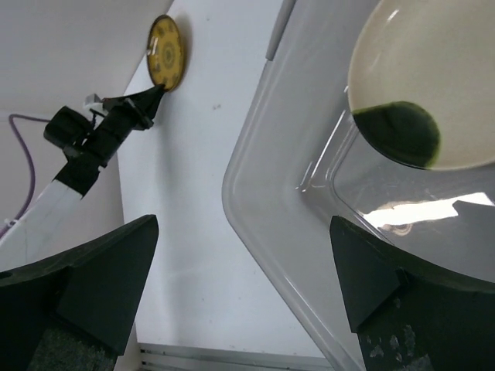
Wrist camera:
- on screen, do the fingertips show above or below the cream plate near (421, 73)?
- In the image, the fingertips are below the cream plate near (421, 73).
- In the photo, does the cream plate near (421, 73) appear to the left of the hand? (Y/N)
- N.
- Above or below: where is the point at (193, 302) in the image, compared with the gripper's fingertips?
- In the image, the point at (193, 302) is below the gripper's fingertips.
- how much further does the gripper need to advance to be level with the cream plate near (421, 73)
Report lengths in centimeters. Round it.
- The approach depth from the fingertips to the cream plate near (421, 73) is about 13 cm.
